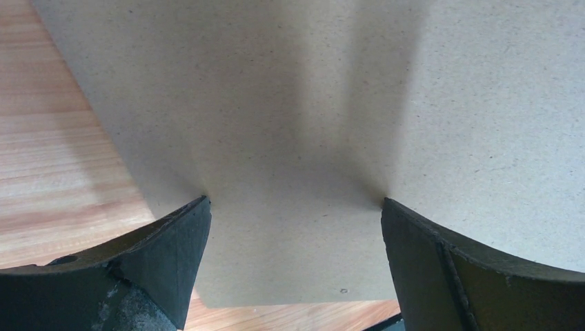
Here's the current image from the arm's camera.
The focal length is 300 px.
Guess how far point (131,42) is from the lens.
105 millimeters
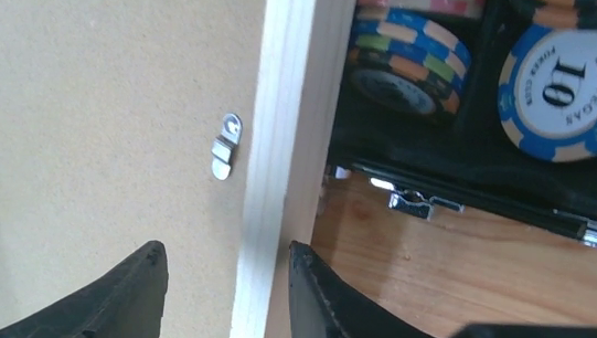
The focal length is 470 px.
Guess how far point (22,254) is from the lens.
283 millimeters
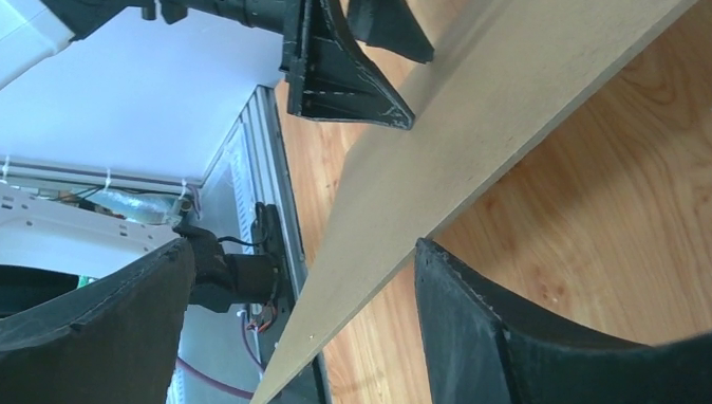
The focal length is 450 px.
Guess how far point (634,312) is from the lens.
265 millimeters
